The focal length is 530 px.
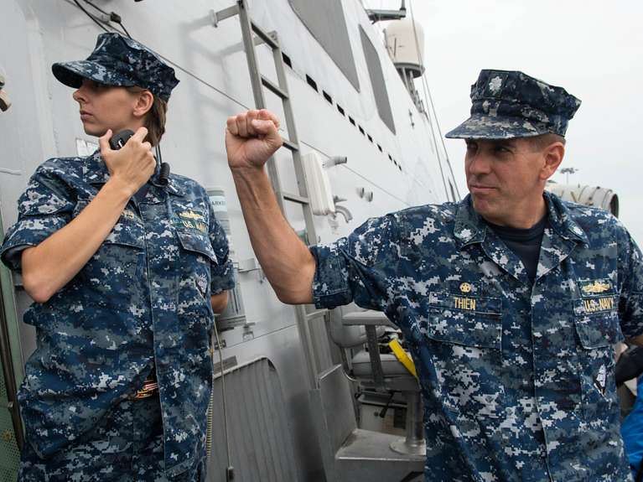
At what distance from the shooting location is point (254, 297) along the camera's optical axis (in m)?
2.47

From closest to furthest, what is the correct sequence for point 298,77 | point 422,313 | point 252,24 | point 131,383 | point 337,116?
1. point 131,383
2. point 422,313
3. point 252,24
4. point 298,77
5. point 337,116

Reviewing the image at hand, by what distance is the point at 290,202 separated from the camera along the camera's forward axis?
3118 mm

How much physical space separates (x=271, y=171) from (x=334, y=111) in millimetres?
2578

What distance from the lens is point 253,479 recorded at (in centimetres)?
200

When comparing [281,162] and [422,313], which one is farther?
[281,162]

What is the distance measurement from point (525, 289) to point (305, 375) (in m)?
1.60

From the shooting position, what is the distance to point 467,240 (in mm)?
1423

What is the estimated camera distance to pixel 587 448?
1.32 m

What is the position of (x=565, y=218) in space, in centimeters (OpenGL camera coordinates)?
(67, 6, -150)

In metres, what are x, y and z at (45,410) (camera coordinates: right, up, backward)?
(-0.57, -0.35, -1.08)

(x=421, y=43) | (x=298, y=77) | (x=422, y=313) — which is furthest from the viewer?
(x=421, y=43)

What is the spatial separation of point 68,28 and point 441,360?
5.11ft

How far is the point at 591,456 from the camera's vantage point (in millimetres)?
1321

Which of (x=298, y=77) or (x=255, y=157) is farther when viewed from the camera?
(x=298, y=77)

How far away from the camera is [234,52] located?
9.64 feet

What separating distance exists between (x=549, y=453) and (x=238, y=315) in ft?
3.83

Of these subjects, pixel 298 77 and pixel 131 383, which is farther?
pixel 298 77

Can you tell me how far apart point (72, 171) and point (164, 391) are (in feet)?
1.87

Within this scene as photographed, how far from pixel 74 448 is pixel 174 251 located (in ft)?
1.59

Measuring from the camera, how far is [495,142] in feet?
4.70

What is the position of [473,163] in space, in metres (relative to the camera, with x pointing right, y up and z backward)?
(0.40, 0.21, -1.44)

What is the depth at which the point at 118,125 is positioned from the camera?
1.33 meters
